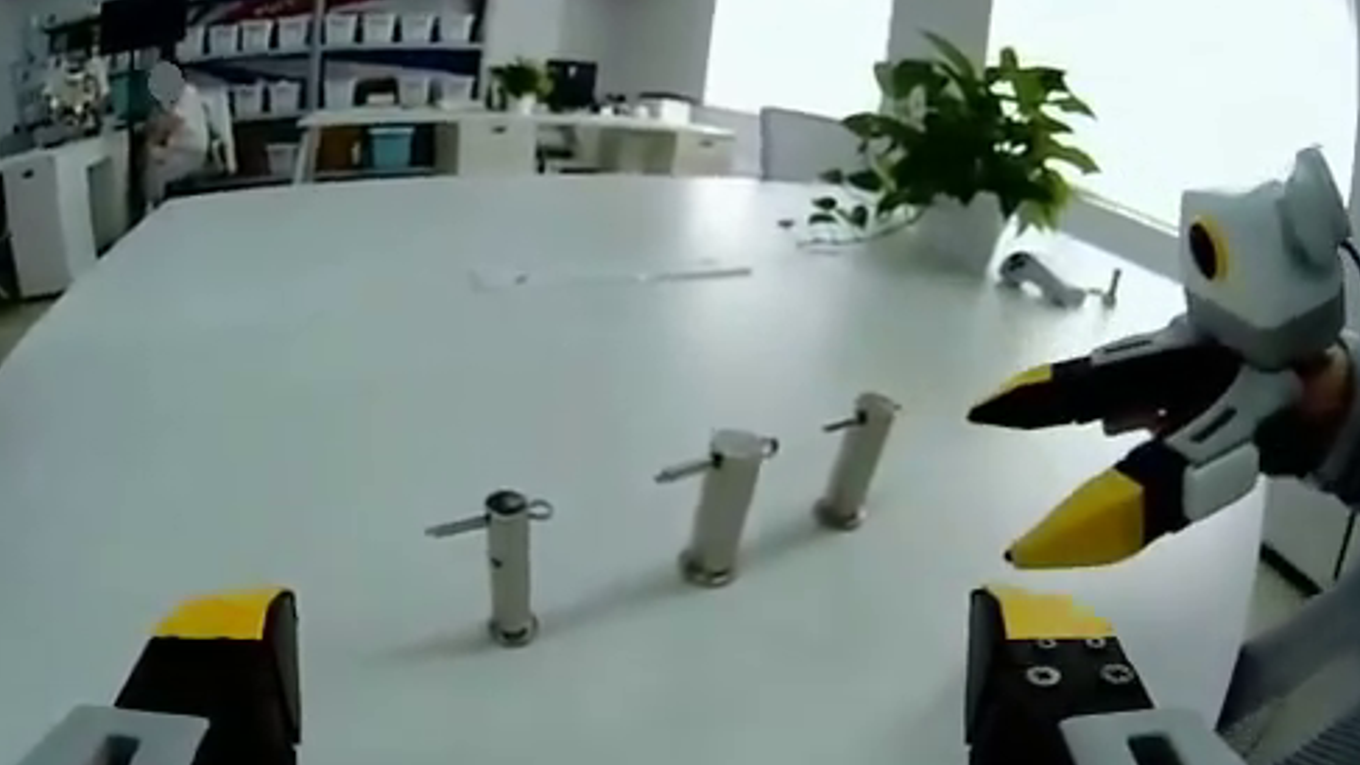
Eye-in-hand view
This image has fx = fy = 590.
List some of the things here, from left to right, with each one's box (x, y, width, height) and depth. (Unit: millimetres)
- white storage bin: [237, 20, 37, 33], 3799 mm
- white storage bin: [268, 78, 34, 36], 4092 mm
- white storage bin: [274, 14, 36, 36], 3931 mm
- white storage bin: [324, 78, 33, 34], 4302 mm
- white storage bin: [363, 11, 34, 34], 4192 mm
- white storage bin: [399, 14, 39, 31], 4321 mm
- white cabinet: [438, 114, 98, 62], 2769 mm
- green potted plant: [491, 59, 62, 55], 3148 mm
- green potted plant: [810, 34, 287, 240], 719 mm

